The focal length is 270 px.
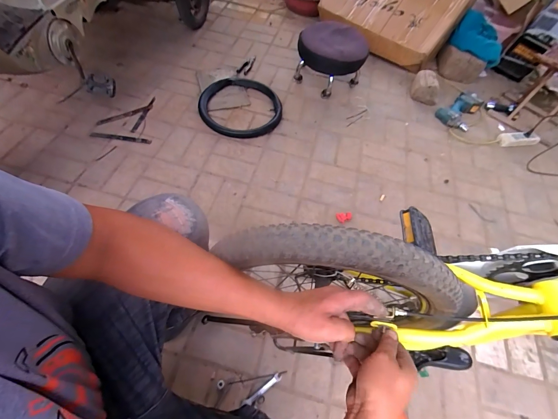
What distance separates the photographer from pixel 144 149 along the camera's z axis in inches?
41.89

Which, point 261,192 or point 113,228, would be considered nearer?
point 113,228

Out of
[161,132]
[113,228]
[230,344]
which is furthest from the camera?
[161,132]

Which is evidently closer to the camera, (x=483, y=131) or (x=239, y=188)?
(x=239, y=188)

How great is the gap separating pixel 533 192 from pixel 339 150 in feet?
2.558

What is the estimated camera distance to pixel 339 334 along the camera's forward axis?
306 millimetres

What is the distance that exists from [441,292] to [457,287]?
0.116ft

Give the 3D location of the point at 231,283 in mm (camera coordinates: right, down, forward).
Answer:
(-56, 89, 328)

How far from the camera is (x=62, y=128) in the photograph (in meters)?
1.092

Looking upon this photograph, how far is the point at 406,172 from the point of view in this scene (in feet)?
3.664

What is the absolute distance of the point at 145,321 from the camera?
1.297 ft

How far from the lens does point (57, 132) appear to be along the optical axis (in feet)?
3.556

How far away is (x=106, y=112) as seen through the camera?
3.840ft

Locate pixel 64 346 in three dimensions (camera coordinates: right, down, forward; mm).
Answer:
(-220, 139, 279)

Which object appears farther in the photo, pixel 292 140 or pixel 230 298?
pixel 292 140

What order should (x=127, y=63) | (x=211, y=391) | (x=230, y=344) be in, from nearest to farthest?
(x=211, y=391) < (x=230, y=344) < (x=127, y=63)

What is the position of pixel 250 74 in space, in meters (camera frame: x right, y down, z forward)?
(-0.144, -0.680, 1.378)

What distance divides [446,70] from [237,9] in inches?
51.43

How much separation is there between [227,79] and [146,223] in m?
1.164

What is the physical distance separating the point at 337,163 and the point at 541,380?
894 millimetres

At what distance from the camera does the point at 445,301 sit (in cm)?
33.8

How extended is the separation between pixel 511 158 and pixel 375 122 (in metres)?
0.589

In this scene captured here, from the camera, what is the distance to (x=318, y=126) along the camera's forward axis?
48.04 inches
